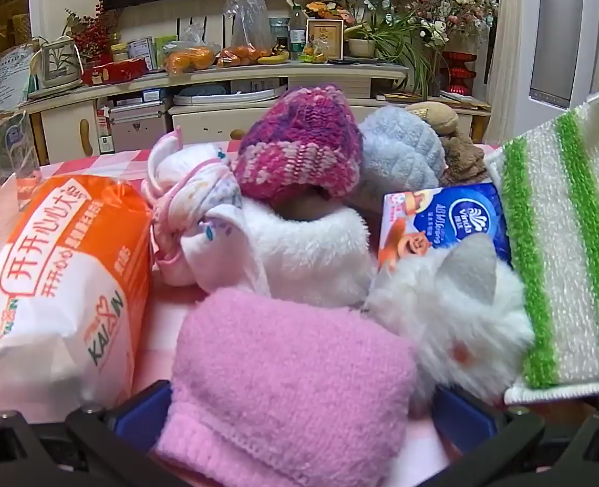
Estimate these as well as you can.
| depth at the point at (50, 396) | 91 millimeters |
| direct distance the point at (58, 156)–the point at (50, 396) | 1472 millimeters |
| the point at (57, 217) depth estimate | 126 millimeters |
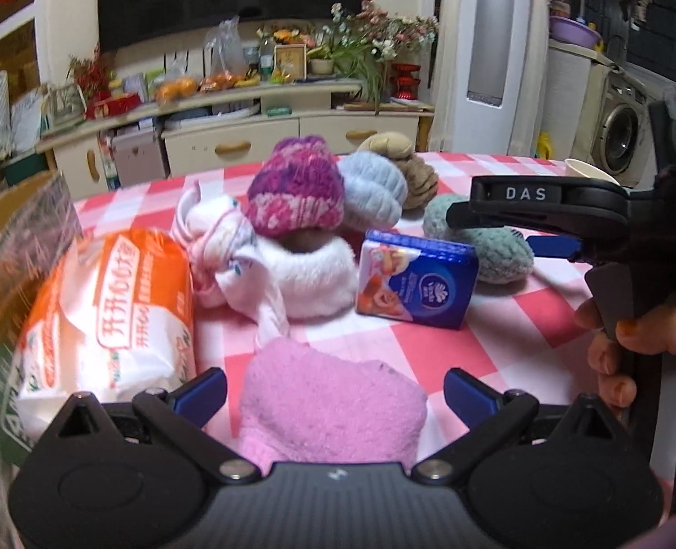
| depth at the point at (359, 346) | 196 millimeters |
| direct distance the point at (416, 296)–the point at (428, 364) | 42 millimeters |
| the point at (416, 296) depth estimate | 200 millimeters |
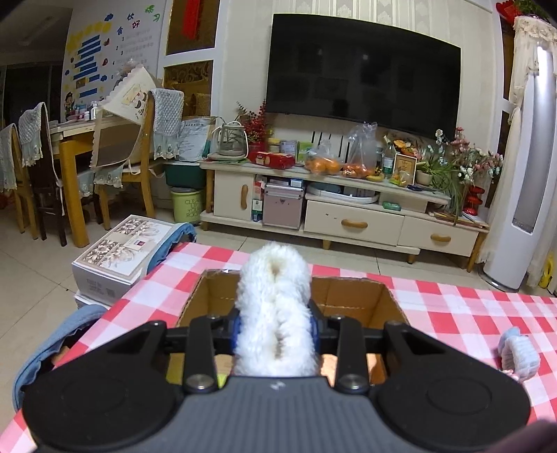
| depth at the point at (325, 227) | 1345 millimeters |
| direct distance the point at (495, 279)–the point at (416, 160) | 880 millimeters |
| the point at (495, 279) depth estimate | 1152 millimeters |
